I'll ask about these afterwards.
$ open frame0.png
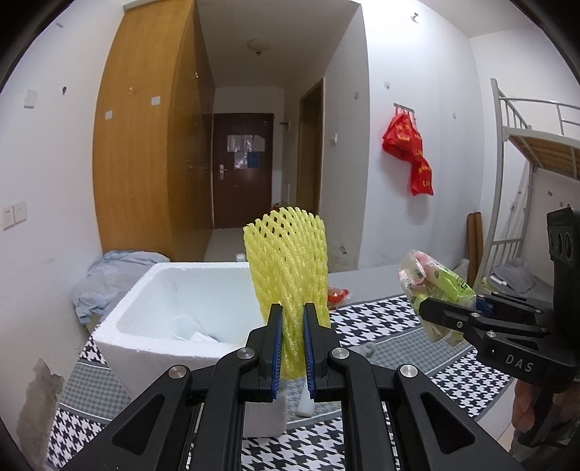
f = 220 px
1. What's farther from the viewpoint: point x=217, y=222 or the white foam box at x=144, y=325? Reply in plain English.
Point x=217, y=222 is further.
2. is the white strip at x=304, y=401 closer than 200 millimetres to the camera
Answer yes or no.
No
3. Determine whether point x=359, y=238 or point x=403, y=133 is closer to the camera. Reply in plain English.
Point x=403, y=133.
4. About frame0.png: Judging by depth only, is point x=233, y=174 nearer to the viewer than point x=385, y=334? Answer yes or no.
No
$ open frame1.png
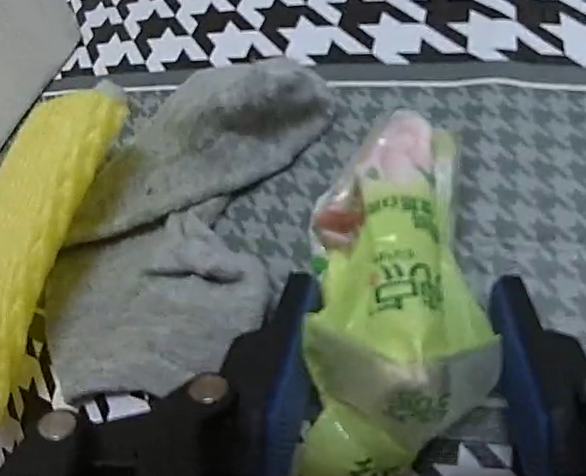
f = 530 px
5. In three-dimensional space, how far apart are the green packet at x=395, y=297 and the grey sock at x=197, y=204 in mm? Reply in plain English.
83 millimetres or so.
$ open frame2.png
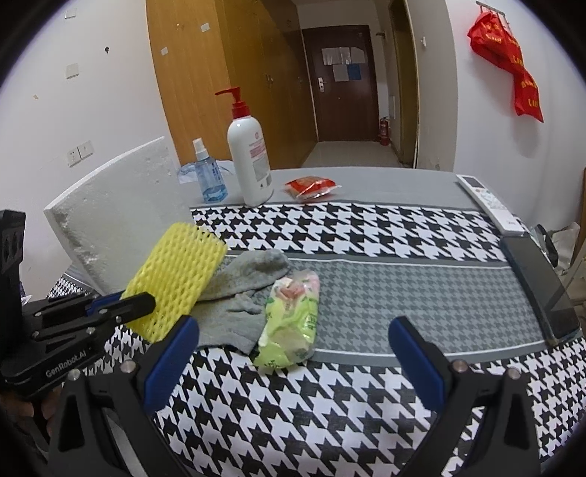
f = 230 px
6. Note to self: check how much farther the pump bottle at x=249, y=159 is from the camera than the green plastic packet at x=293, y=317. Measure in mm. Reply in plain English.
About 176 millimetres further away.
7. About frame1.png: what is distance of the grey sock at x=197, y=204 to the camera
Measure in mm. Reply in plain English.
Approximately 163 millimetres.
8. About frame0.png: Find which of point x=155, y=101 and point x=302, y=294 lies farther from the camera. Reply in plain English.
Point x=155, y=101 is the more distant one.
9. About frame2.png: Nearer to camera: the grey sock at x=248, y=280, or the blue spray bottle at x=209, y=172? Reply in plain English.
The grey sock is closer to the camera.
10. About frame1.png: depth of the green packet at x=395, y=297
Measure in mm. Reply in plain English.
Looks like 100 millimetres.
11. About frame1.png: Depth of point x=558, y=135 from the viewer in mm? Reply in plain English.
The depth is 143 millimetres.
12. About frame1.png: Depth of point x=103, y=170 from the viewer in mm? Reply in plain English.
That's 180 millimetres.
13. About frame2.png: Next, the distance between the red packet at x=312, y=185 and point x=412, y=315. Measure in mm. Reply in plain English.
About 241 millimetres.
